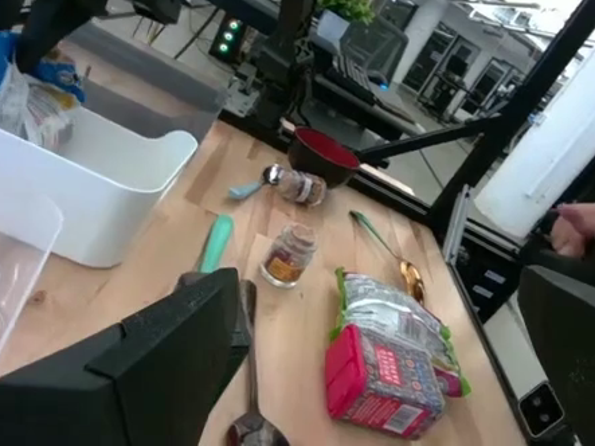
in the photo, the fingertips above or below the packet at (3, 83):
below
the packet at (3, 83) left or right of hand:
left
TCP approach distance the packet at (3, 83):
22.7 centimetres
